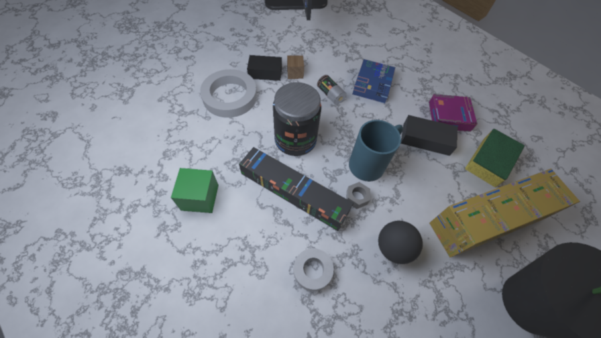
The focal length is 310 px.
- Which is closer: the ball at pixel (x=400, y=242), the block at pixel (x=429, y=135)?
= ball
- Need the camera-distance difference: the box at pixel (x=453, y=111) minus the spot at pixel (x=517, y=324). In mm, please.
= 169
- What's the length of the vector from the ball at pixel (x=400, y=242) to the box at pixel (x=453, y=111), in mm?
= 331
- In the actual world, the block at pixel (x=429, y=135) is how far from the spot at pixel (x=517, y=324), in mm?
= 332
- how far away is the spot at pixel (x=521, y=213) from the camera in this shot
In mm, please.
= 466
- If I'm looking through this camera, how far away is the spot at pixel (x=42, y=276), in mm?
= 465
